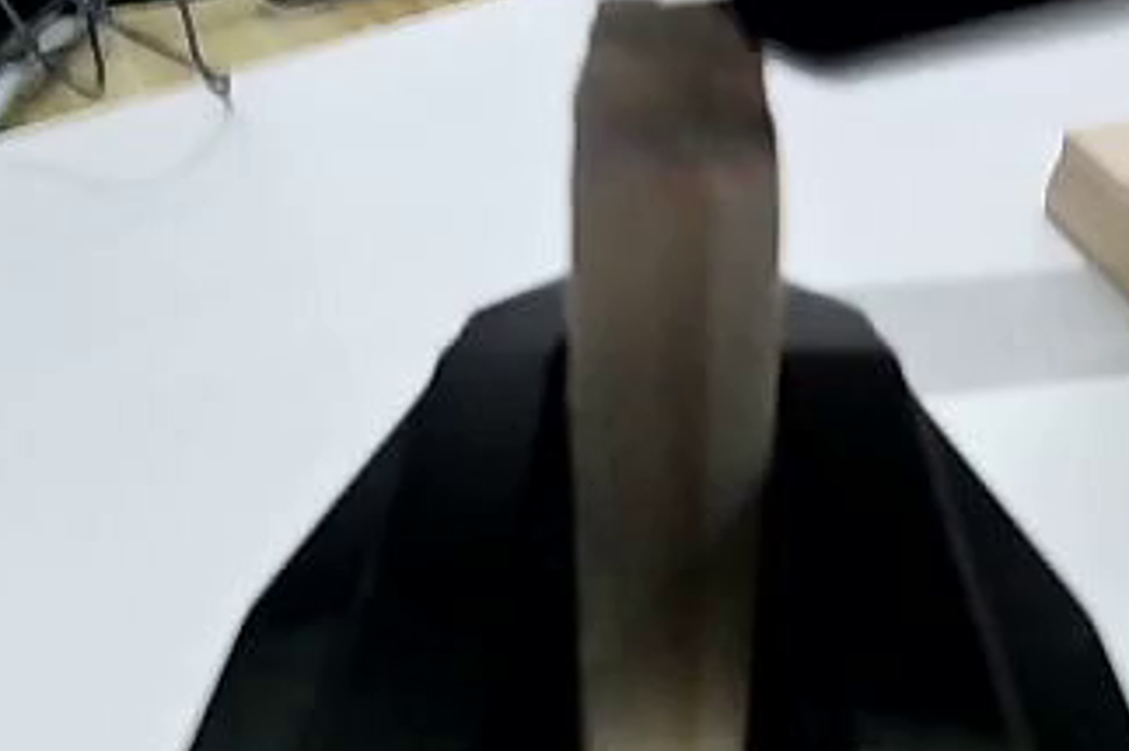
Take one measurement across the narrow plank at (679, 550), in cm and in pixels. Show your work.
True span ≈ 1.1 cm
Edge pixels: (578, 550), (753, 550)
Span in the image = 753 − 578 = 175 px
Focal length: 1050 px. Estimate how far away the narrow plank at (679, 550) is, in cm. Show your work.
Distance from the camera = focal length × true span / span in the image = 1050 × 1.1 / 175 = 6.6 cm
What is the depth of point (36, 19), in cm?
44.3
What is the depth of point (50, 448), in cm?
24.3
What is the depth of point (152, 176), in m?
0.341
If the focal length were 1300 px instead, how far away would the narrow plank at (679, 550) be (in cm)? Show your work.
Distance from the camera = focal length × true span / span in the image = 1300 × 1.1 / 175 = 8.2 cm
